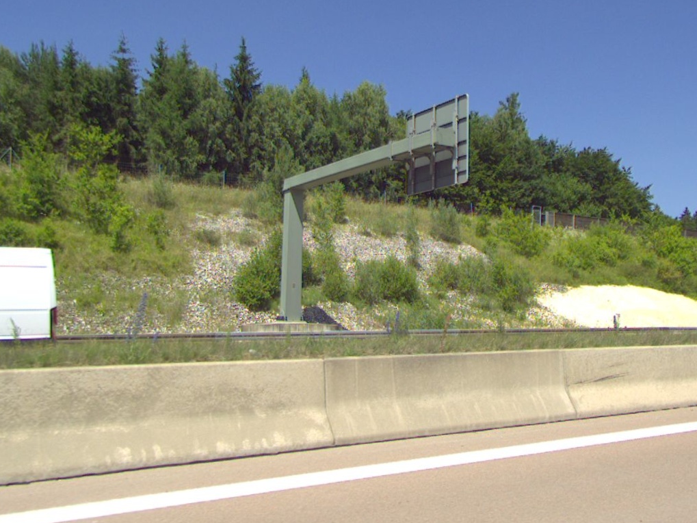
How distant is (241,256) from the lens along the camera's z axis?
3885cm

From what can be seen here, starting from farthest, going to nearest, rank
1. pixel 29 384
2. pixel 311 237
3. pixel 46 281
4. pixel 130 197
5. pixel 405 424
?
pixel 311 237
pixel 130 197
pixel 46 281
pixel 405 424
pixel 29 384

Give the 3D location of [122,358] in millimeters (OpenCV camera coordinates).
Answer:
(-2018, 832, 5905)

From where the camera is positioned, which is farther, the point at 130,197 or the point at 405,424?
the point at 130,197

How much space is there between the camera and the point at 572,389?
8.60m

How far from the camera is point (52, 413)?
5.31 meters

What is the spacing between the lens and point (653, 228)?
6313 centimetres

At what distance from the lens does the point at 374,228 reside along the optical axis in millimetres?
50711

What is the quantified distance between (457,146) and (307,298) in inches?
576

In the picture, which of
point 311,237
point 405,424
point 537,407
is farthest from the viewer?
point 311,237

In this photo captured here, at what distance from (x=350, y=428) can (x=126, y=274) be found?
9.14 metres

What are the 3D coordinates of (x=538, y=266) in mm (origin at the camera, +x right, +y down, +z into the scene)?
(14151, 390, 50848)

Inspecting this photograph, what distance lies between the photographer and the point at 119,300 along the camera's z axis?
46.2 ft

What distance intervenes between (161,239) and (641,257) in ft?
135

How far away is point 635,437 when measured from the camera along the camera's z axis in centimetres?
699

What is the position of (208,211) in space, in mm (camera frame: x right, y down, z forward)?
(-9416, -3204, 44820)

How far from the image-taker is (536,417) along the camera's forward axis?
799 cm

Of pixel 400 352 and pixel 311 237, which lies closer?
pixel 400 352

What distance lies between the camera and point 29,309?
13.1 metres

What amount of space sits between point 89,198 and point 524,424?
34198 millimetres

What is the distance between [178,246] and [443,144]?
60.1 feet

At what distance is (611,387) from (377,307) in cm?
2787

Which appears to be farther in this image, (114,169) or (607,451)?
(114,169)
